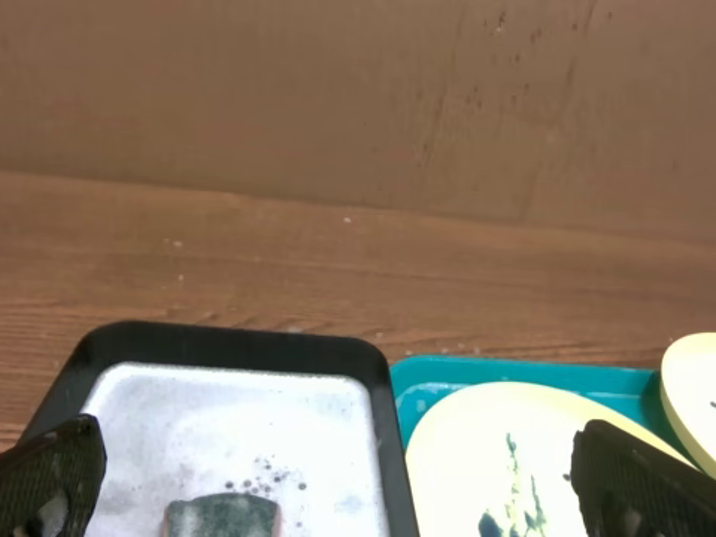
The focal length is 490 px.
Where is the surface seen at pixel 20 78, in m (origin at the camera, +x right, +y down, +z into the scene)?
(-0.378, -0.213, 0.525)

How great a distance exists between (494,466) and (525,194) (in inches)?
16.88

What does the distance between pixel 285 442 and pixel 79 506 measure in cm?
20.9

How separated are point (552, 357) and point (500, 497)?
16.3cm

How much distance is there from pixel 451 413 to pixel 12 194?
51.1cm

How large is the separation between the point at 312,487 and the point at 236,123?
1.434ft

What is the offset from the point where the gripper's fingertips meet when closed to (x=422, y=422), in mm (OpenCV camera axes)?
(43, 59, 198)

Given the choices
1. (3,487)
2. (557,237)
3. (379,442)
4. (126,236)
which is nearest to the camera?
(3,487)

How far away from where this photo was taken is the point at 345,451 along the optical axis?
287mm

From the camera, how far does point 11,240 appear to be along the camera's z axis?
43.4 cm

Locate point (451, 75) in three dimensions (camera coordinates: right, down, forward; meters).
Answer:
(0.106, -0.221, 0.559)

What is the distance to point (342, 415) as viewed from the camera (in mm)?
311

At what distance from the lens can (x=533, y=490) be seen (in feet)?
0.937

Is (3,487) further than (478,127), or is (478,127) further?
(478,127)

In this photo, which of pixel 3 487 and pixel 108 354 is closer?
pixel 3 487

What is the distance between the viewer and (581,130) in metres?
0.603

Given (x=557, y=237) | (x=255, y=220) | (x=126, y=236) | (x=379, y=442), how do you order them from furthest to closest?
(x=557, y=237) > (x=255, y=220) > (x=126, y=236) > (x=379, y=442)

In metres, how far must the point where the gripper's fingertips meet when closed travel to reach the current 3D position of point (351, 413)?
0.226

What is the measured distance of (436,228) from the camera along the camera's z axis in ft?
1.971

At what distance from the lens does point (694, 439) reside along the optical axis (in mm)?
313

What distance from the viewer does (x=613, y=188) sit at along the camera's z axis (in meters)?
0.646

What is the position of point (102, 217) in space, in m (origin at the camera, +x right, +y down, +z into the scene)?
(-0.270, -0.054, 0.500)

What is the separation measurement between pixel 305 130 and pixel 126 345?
356 mm

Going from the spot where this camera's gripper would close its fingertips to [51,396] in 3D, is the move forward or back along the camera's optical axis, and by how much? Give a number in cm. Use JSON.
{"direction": "forward", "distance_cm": 16.0}

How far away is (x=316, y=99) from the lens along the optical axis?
0.560 metres

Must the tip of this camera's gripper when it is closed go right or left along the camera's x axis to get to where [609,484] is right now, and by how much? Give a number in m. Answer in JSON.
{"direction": "right", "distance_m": 0.049}

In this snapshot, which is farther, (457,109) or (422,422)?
(457,109)
